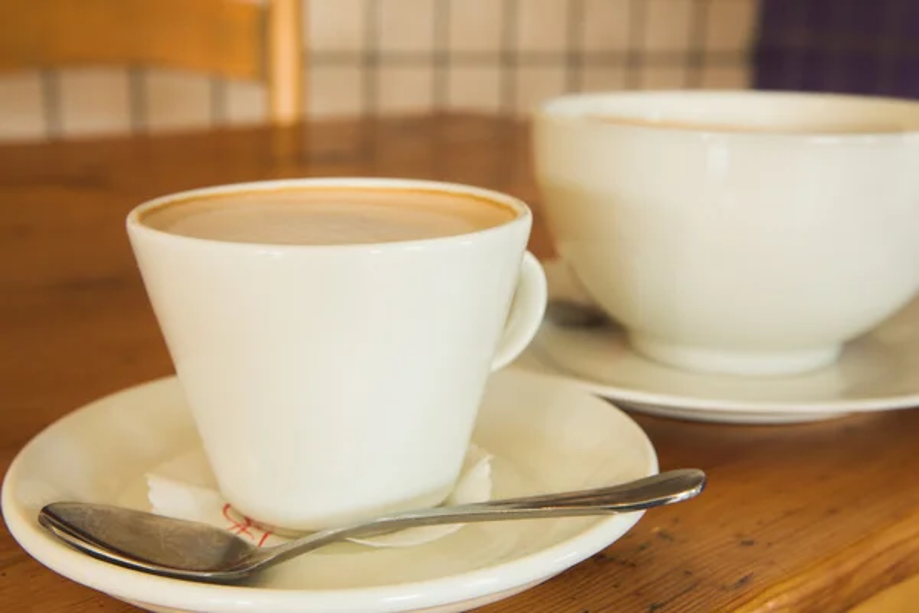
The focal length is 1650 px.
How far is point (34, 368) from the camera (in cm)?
45.5
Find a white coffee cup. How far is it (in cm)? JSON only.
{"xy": [339, 353], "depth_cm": 33.6}
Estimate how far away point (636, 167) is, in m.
0.430
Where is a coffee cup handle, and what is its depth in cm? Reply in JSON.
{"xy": [523, 313], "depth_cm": 38.7}
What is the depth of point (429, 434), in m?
0.358
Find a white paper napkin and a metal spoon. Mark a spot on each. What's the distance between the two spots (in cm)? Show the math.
White paper napkin: at (207, 503), depth ≈ 36.7 cm
Metal spoon: at (245, 557), depth ≈ 33.1 cm
Gap in the image plane ≈ 1.5 cm
Depth gap = 36.7 - 33.1 = 3.6 cm
Distance = √(gap in the image plane² + depth gap²) = √(1.5² + 3.6²) = 3.9 cm
